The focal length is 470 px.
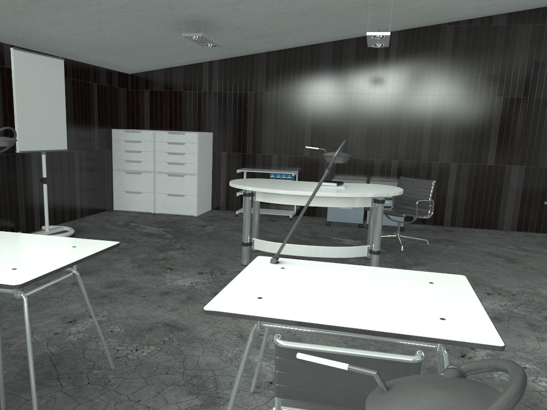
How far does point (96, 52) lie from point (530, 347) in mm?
5258

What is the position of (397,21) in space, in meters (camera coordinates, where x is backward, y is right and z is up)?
(-5.76, 1.50, 2.24)

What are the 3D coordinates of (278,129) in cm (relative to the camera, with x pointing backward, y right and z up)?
(-679, 7, 108)

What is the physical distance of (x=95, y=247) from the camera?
2.22 m

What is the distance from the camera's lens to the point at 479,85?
6160mm

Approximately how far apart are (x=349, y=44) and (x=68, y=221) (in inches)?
172

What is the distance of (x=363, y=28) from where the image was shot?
592 centimetres

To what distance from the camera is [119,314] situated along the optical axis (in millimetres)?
3103

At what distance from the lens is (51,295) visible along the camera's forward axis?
3.40m

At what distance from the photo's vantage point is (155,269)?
409 cm

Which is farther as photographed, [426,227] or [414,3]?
[426,227]

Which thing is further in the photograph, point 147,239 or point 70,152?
point 70,152

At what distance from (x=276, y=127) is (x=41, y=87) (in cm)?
314

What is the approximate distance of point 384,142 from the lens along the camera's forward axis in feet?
21.4

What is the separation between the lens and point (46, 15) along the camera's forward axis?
4069 mm

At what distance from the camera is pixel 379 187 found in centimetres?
437

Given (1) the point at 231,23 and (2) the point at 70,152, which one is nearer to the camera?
(1) the point at 231,23

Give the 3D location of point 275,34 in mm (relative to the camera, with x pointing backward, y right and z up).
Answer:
(-5749, 29, 2065)

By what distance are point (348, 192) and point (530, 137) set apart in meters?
3.56

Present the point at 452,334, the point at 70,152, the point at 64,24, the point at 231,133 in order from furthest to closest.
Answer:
the point at 231,133 → the point at 70,152 → the point at 64,24 → the point at 452,334

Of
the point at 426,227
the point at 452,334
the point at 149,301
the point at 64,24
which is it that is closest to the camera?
the point at 452,334

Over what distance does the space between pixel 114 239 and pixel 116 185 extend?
6.25 feet

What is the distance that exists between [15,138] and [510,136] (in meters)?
5.83
